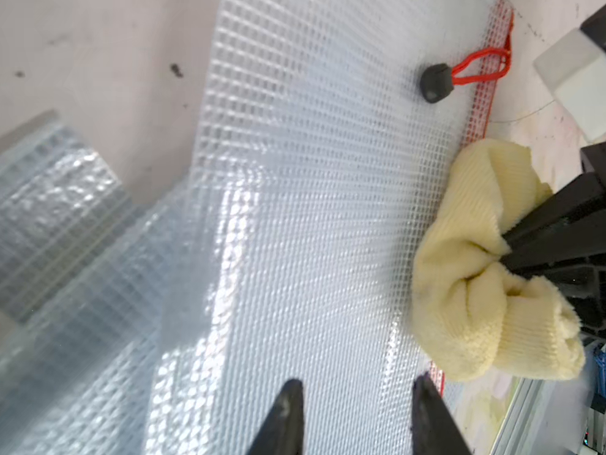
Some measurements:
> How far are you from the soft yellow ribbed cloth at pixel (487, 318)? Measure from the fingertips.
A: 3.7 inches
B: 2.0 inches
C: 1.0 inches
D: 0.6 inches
A
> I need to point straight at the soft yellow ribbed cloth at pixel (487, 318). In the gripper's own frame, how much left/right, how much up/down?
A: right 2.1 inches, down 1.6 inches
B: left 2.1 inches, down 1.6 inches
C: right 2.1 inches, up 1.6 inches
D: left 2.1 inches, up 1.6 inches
A
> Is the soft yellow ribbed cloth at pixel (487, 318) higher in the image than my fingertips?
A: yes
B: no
A
